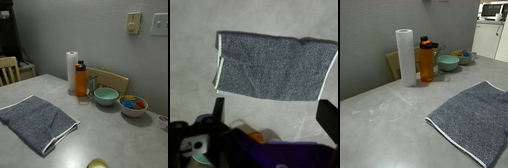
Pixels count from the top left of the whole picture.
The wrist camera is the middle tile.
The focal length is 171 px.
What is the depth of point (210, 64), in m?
0.590
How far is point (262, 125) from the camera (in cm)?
75.7
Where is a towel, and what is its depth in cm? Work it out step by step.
Location: (275, 70)
Edge pixels: (217, 62), (329, 72)
Apparent span = sqrt((329 - 217)**2 + (72 - 62)**2) = 112 px
Actual span ~ 41.8 cm
Depth = focal length * actual span / apparent span = 171 * 41.8 / 112 = 63.8 cm
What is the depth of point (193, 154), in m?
0.114
